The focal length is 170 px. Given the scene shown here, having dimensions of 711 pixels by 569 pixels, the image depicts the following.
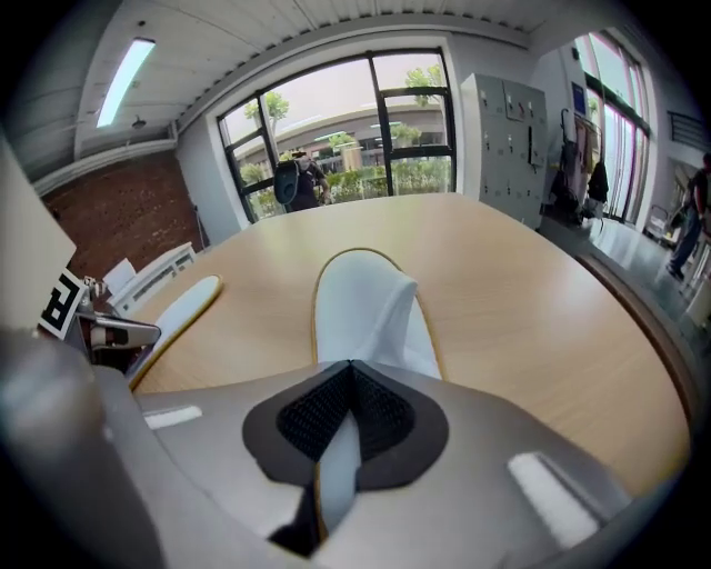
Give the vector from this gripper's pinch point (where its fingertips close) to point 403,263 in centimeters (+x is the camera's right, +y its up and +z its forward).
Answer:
(7.0, 7.2, 9.7)

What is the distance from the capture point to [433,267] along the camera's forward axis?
186 millimetres

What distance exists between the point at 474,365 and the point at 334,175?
2589mm

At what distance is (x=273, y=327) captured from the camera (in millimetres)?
154

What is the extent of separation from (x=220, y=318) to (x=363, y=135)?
2.497 meters

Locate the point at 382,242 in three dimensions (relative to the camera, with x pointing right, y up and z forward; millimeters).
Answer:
(47, 59, 267)

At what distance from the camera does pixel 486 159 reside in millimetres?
1120

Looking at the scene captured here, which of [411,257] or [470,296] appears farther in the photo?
[411,257]

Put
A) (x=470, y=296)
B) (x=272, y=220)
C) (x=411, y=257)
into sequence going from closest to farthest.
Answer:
(x=470, y=296) → (x=411, y=257) → (x=272, y=220)

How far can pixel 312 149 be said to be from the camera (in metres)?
1.960

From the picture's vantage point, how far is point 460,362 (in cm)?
9.3

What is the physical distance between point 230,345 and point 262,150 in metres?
2.971

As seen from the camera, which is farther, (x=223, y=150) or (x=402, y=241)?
(x=223, y=150)

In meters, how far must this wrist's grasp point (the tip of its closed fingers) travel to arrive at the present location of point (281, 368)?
0.053

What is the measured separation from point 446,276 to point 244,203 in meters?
3.301

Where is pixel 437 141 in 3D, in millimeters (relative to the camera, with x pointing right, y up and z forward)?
(1045, 1718, 1617)

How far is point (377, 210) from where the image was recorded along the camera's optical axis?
1.500 ft

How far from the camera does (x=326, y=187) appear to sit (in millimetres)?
1857

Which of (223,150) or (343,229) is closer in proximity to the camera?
(343,229)

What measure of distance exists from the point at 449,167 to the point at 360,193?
127.9 cm

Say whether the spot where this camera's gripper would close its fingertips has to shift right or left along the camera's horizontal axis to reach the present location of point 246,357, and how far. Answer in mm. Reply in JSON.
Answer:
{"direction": "left", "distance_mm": 89}

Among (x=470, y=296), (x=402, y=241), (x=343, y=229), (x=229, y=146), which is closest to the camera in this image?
(x=470, y=296)

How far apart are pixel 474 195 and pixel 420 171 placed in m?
0.838

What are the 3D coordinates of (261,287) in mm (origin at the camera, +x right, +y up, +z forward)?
(-131, -12, 221)

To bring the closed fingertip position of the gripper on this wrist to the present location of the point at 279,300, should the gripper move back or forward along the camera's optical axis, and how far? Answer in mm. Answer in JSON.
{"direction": "forward", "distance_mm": 82}

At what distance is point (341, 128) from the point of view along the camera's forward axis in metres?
1.748

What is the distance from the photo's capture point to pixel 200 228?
98.43 inches
